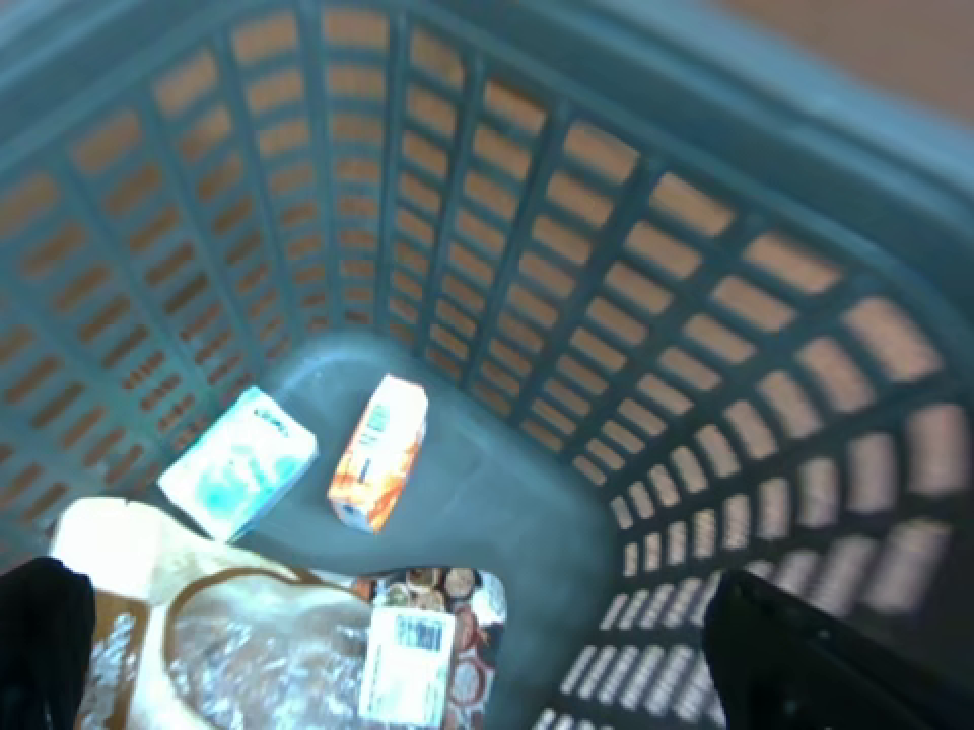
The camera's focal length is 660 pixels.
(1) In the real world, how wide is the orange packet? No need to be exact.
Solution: The orange packet is approximately 0.03m in width.
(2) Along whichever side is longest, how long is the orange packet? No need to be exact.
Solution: In the real world, the longest dimension of the orange packet is about 0.08m.
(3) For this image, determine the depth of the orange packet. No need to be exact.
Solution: The orange packet lies at roughly 0.33m from the camera.
